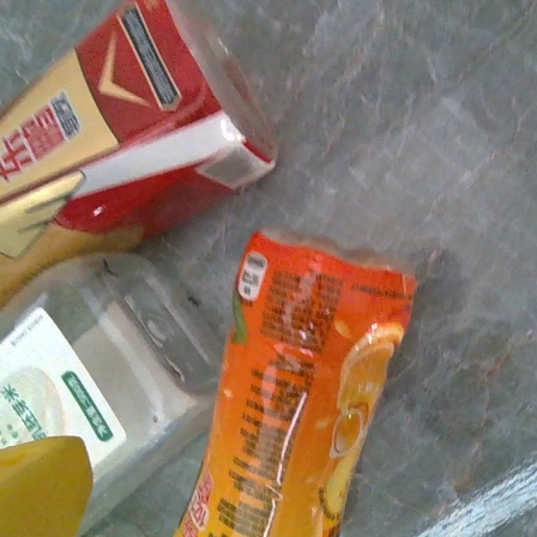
**Question:** Side offset from my fingertips to the orange-wrapped bottle located at (294, 433), in millimeters? Just the number. Positive means left.
**Answer:** 9

**Question:** What is the depth gap between the gripper fingertips and the orange-wrapped bottle located at (294, 433), along the approach direction only, in millimeters? Just the number.
**Answer:** 43

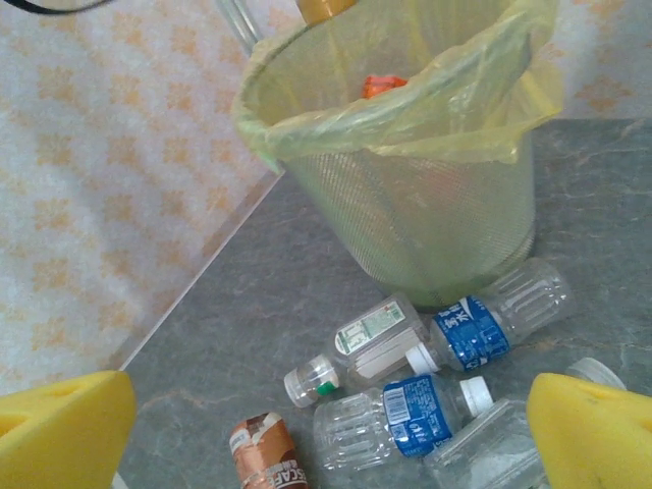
**Question:** Side offset from my fingertips to the green-and-white-label bottle located at (372, 337), in millimeters? Just the number. Count left as positive.
**Answer:** -42

**Question:** What is the depth gap between the gripper fingertips and the brown bottle located at (270, 464), along the approach direction only, in millimeters? Just the number.
**Answer:** 173

